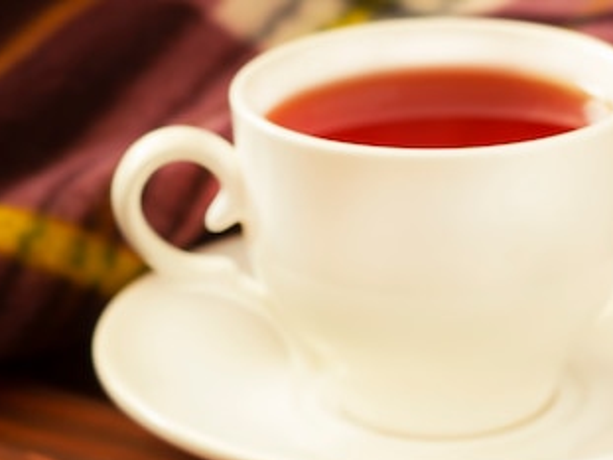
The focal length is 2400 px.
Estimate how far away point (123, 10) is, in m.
0.576
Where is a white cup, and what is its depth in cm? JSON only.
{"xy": [420, 224], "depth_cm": 46.4}
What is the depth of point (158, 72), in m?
0.576
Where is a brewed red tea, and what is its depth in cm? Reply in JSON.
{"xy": [438, 107], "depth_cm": 50.7}
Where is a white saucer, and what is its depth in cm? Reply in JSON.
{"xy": [584, 439], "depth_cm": 48.5}
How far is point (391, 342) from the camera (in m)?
0.483
